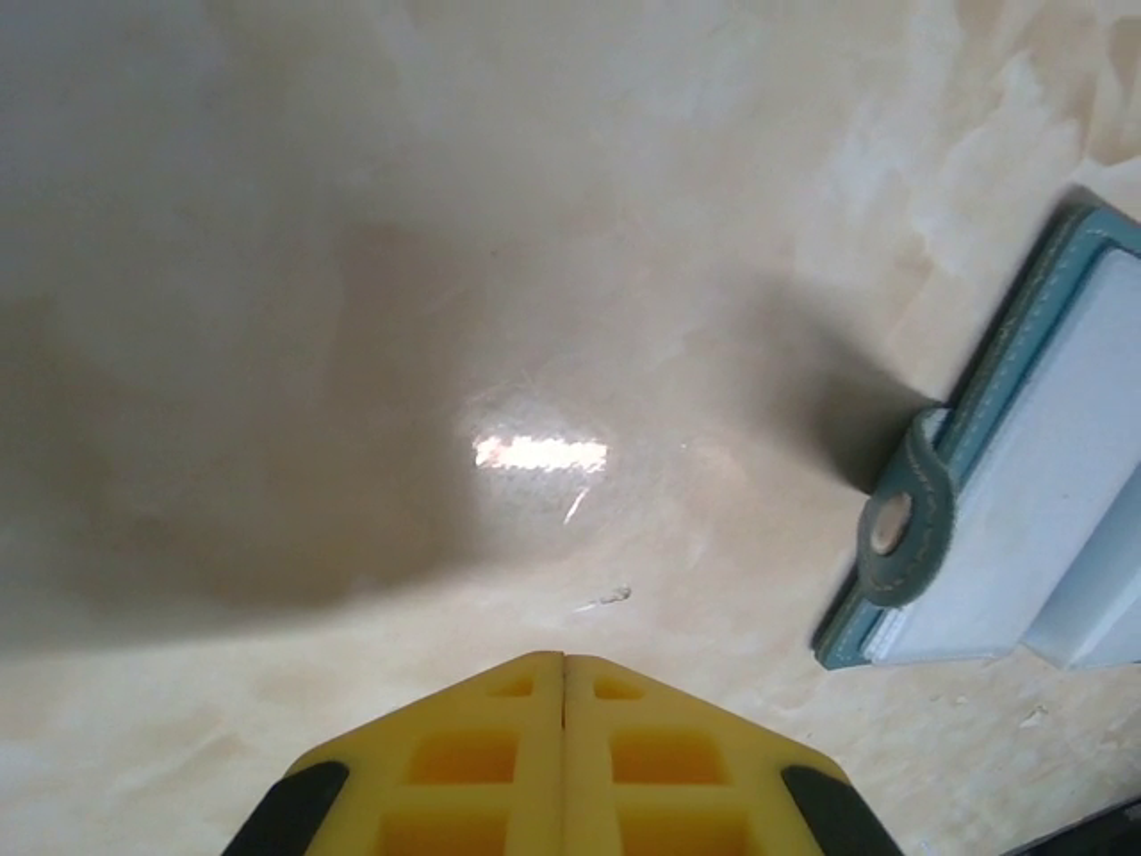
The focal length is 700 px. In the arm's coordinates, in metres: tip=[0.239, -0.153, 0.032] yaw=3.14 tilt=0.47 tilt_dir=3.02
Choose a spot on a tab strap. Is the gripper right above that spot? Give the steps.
Tab strap: at (906, 526)
Where the gripper would land: (505, 594)
Gap right in the picture ≈ 0.075 m
Gap up in the picture ≈ -0.003 m
Picture right, in the arm's axes = (cos(yaw), sin(yaw)) = (cos(3.14), sin(3.14)) = (-1.000, 0.002)
Picture up, in the arm's axes = (-sin(yaw), cos(yaw)) = (-0.002, -1.000)
Move = gap right × picture right + gap up × picture up = 0.075 × (-1.000, 0.002) + (-0.003) × (-0.002, -1.000) = (-0.075, 0.003) m
Goal = tip + move = (0.239, -0.153) + (-0.075, 0.003) = (0.164, -0.150) m
Length of the move = √((-0.075)² + 0.003²) = 0.075 m
Lined up (within 0.02 m)? 0.075 ≥ 0.02, so no
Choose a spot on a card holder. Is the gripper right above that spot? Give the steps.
Card holder: at (1052, 464)
Where the gripper would land: (505, 594)
Gap right in the picture ≈ 0.121 m
Gap up in the picture ≈ -0.003 m
Picture right, in the arm's axes = (cos(yaw), sin(yaw)) = (cos(3.14), sin(3.14)) = (-1.000, 0.002)
Picture up, in the arm's axes = (-sin(yaw), cos(yaw)) = (-0.002, -1.000)
Move = gap right × picture right + gap up × picture up = 0.121 × (-1.000, 0.002) + (-0.003) × (-0.002, -1.000) = (-0.121, 0.003) m
Goal = tip + move = (0.239, -0.153) + (-0.121, 0.003) = (0.118, -0.150) m
Length of the move = √((-0.121)² + 0.003²) = 0.121 m
Lined up (within 0.02 m)? 0.121 ≥ 0.02, so no
